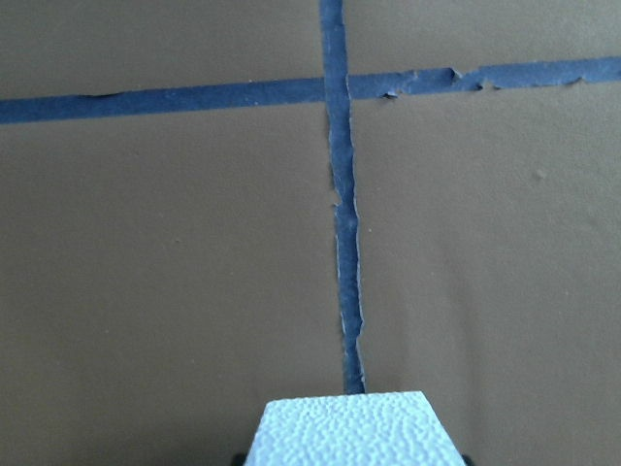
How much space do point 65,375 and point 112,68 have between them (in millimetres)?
129

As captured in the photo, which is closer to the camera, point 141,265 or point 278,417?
point 278,417

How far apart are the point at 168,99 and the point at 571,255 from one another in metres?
0.177

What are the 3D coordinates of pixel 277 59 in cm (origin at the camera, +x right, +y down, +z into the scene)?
(-1.4, -7.0, 18.3)

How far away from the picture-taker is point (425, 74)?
0.183 metres

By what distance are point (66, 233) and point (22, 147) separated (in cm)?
4.0

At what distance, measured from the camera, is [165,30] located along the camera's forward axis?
18.4cm

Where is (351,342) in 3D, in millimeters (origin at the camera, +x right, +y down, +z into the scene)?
(17, 46, 186)

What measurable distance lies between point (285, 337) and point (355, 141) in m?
0.086

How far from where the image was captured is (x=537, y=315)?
0.606ft

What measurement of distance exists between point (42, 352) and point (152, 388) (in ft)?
0.160

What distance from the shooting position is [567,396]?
0.185 meters

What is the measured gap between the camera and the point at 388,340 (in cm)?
18.5

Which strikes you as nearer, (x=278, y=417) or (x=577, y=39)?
(x=278, y=417)

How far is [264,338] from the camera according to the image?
18.6 cm

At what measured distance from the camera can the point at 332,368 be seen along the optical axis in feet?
0.610

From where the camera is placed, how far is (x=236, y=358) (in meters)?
0.186

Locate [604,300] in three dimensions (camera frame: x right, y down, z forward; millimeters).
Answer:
(121, 28, 184)

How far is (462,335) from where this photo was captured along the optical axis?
0.185 metres

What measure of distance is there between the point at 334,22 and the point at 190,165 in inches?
3.26
